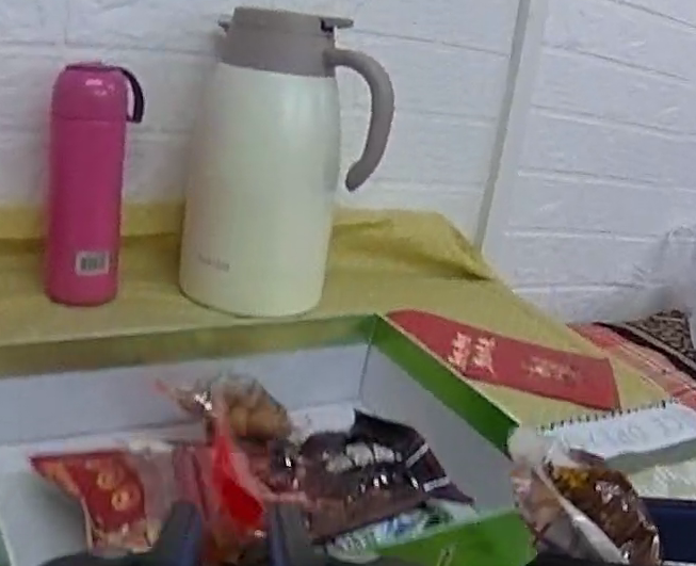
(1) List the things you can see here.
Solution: Pink flask, cream jug, green and white box, snack packets, red envelope, spiral notebook, yellow cloth
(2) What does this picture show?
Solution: An open box of packaged snacks sits in front of a pink flask and a cream jug with a grey handle, against a white brick wall.
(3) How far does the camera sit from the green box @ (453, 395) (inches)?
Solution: About 18.9 inches.
